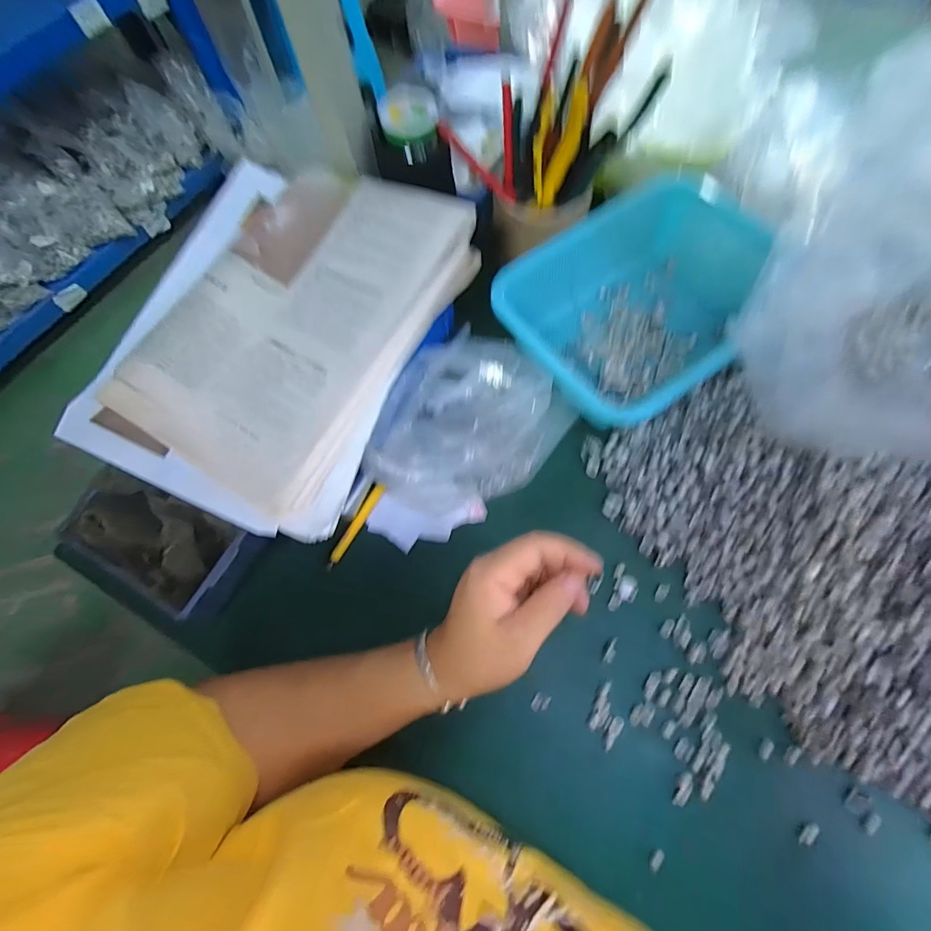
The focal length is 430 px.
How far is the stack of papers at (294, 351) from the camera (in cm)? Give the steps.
Endpoints: (374, 179), (191, 504)
True size ≈ 30.9 cm
Size in pixels = sqrt((374 - 191)^2 + (504 - 179)^2) = 373 px
Depth = focal length * true size / size in pixels = 430 * 30.9 / 373 = 35.6 cm
